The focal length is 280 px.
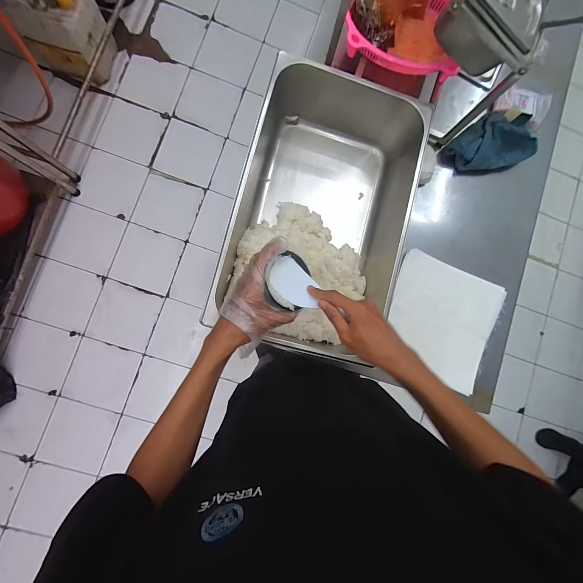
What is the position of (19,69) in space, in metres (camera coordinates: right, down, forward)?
(-1.353, -1.104, 1.385)

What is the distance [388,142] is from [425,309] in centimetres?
38.9

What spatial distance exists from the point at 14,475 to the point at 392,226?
1.938m

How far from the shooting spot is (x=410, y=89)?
2.393 feet

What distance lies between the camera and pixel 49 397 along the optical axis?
1322 mm

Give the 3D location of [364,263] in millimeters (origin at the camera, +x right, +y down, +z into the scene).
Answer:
(168, -64, 639)

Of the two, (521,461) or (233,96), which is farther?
(233,96)

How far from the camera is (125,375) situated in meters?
1.383

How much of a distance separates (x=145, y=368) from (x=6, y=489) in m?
0.794

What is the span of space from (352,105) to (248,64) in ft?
4.093

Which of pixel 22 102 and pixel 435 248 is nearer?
pixel 435 248

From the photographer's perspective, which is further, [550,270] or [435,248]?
[550,270]

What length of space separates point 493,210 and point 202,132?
1.408m

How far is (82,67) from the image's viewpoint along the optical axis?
134.5 centimetres

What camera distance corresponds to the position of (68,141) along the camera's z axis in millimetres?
1343

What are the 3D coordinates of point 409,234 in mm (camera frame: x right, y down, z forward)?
(292, -142, 688)

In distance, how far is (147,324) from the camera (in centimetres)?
140.7

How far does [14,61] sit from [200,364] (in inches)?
79.13

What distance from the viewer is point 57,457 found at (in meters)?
1.326

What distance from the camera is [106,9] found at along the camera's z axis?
134.8 centimetres

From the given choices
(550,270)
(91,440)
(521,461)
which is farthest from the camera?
(550,270)

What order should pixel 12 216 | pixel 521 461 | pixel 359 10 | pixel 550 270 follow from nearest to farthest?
pixel 521 461, pixel 359 10, pixel 12 216, pixel 550 270

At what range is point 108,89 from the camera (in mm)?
1403
